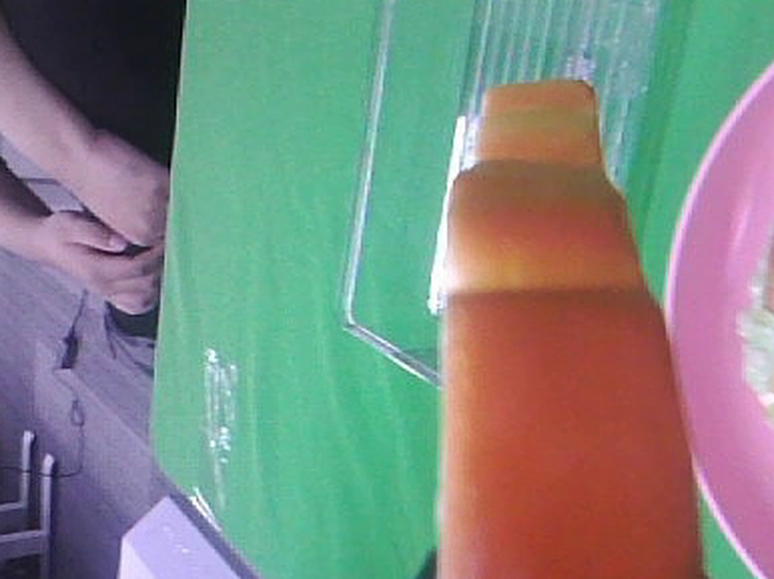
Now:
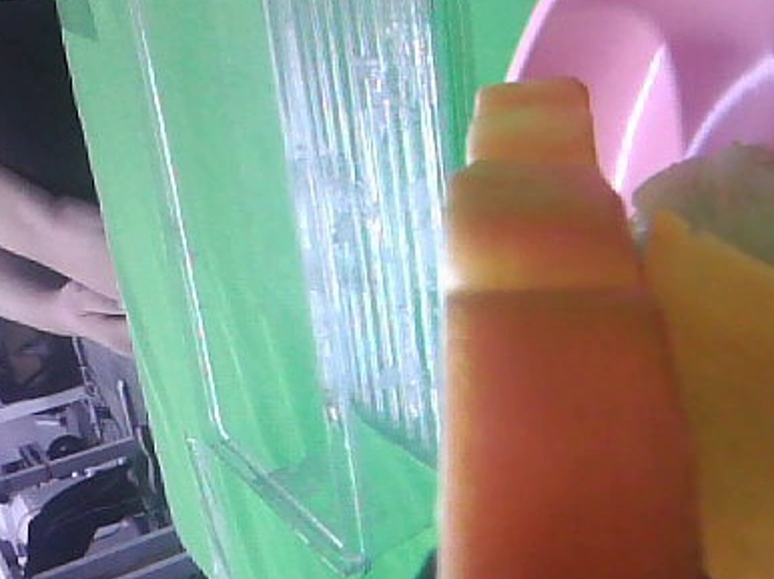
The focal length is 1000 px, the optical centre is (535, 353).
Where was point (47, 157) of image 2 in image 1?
[110, 88]
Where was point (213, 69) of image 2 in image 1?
[392, 43]
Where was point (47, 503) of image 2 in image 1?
out of view
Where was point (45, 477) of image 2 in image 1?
out of view
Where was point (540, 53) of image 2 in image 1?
out of view
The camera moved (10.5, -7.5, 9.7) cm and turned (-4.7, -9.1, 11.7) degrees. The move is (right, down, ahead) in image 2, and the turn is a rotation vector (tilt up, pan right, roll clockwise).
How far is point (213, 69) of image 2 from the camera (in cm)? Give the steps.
In image 1: (392, 43)
Lens distortion: small
Without the rotation = (392, 43) rotated by (4.7, 9.1, -11.7) degrees = (480, -23)
Shift in x = 480 - 213 = 267 px
Pixels from centre = 480 - 535 = -55 px
Depth = (focal length × move right - pixels from centre × move ahead) / shift = (1000 × 10.5 - (-55) × 9.7) / 267 = (10500 - (-533.5)) / 267 = 11033.5 / 267 = 41.3 cm
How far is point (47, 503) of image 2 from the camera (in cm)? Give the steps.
In image 1: out of view, so can't triangulate
Depth ≈ 371.3 cm
